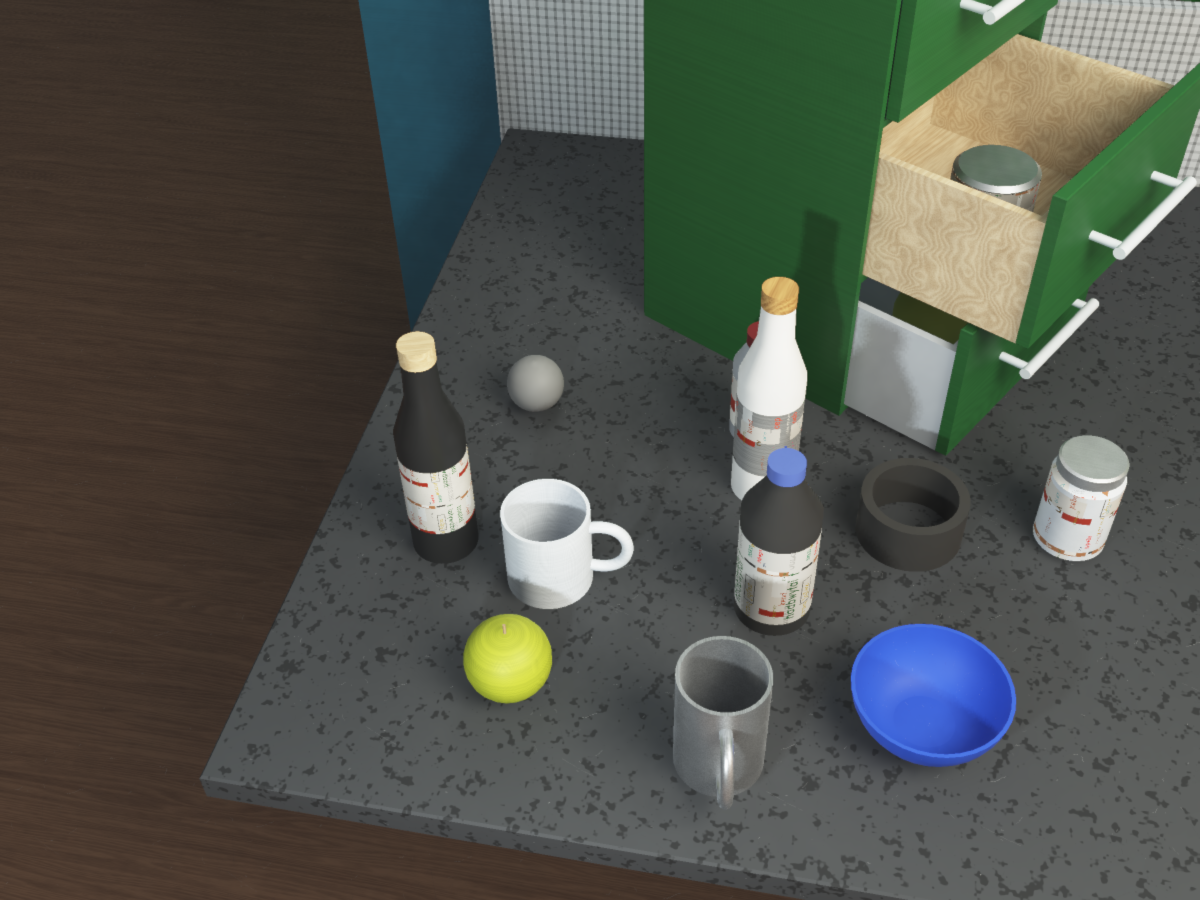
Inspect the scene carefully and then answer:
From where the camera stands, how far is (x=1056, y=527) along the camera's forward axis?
1.147 metres

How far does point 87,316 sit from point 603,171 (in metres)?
1.598

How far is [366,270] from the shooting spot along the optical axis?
114.10 inches

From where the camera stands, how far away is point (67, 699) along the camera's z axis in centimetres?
209.6

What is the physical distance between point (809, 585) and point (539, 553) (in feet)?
0.738

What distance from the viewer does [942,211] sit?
1.104m

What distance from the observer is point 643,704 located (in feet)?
3.515

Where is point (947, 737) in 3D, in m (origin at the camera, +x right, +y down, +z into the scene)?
(0.273, 0.226, 1.037)

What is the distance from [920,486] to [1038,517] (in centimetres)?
10.6

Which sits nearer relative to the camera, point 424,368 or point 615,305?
point 424,368

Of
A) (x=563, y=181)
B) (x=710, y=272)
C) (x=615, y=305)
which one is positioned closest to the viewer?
(x=710, y=272)

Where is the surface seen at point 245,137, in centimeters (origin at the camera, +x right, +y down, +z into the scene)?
(-89.0, -78.5, 331.2)

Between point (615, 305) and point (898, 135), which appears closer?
point (898, 135)

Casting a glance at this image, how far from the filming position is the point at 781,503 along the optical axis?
1.026m

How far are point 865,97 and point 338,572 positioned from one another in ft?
2.002

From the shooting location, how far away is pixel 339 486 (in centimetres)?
125.8

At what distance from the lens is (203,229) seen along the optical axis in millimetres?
3026

